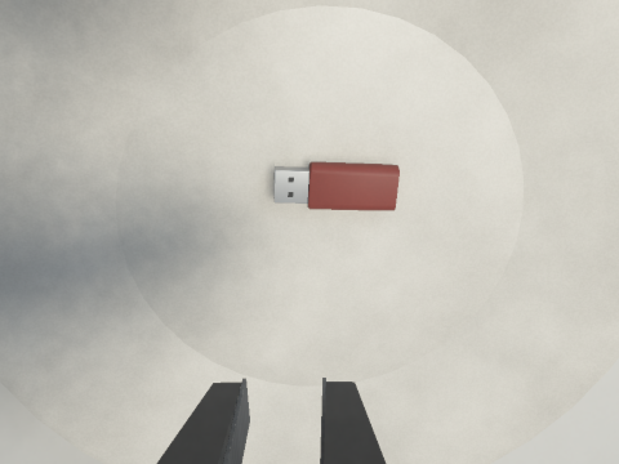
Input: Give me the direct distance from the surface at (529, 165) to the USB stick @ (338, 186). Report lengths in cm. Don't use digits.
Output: Seven centimetres.
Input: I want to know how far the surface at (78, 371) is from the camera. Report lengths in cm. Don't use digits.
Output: Twenty-one centimetres.
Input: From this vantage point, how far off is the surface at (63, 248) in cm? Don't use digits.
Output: Twenty centimetres.
